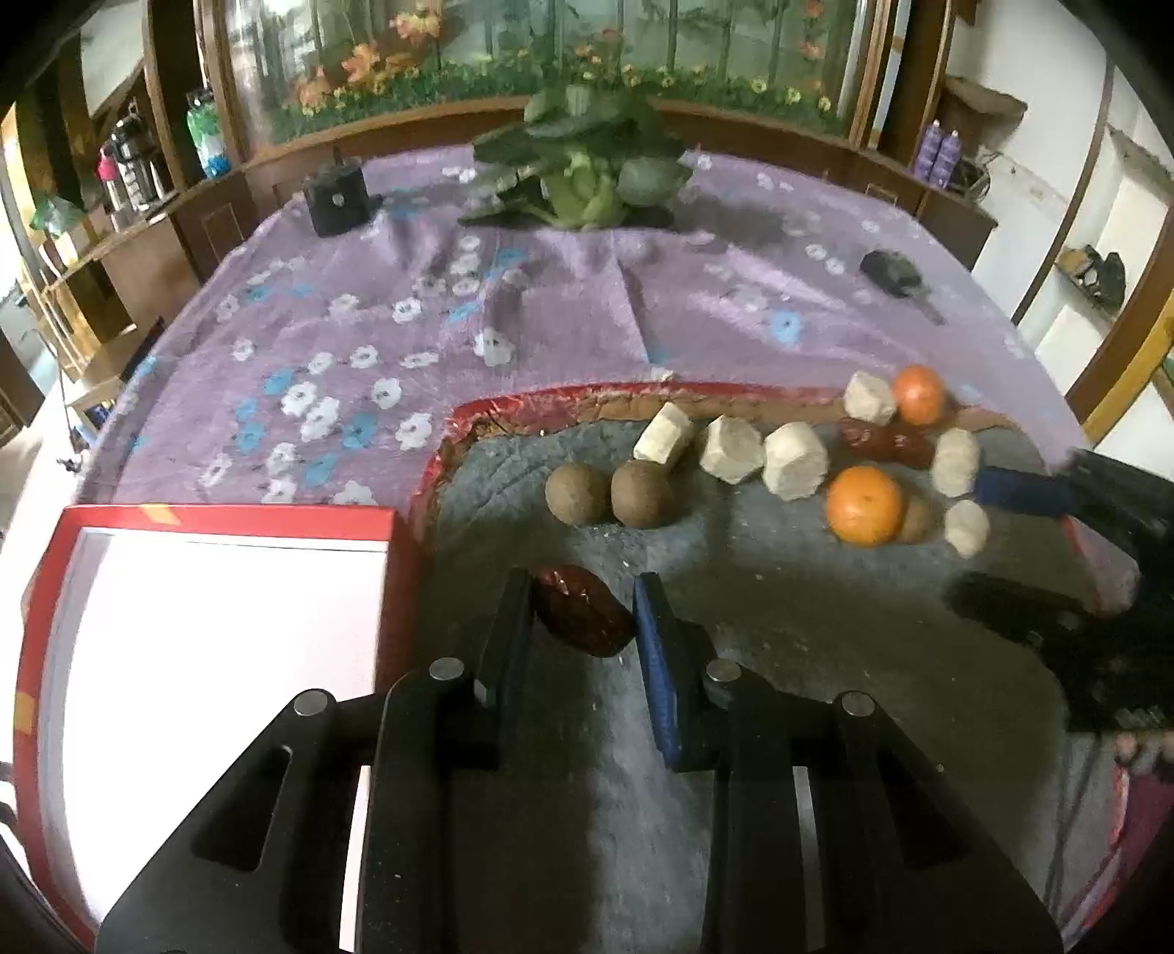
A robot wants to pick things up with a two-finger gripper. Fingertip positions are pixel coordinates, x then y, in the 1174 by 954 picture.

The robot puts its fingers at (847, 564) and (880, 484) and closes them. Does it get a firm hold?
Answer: Yes

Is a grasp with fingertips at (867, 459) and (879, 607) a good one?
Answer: Yes

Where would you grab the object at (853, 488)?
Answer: [[832, 466], [897, 570]]

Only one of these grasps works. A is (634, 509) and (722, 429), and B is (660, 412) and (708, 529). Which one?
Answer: B

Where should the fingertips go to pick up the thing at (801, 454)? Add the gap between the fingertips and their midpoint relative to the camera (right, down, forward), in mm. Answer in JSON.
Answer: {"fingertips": [[651, 409], [702, 507]], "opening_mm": 51, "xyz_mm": [38, -10, 181]}

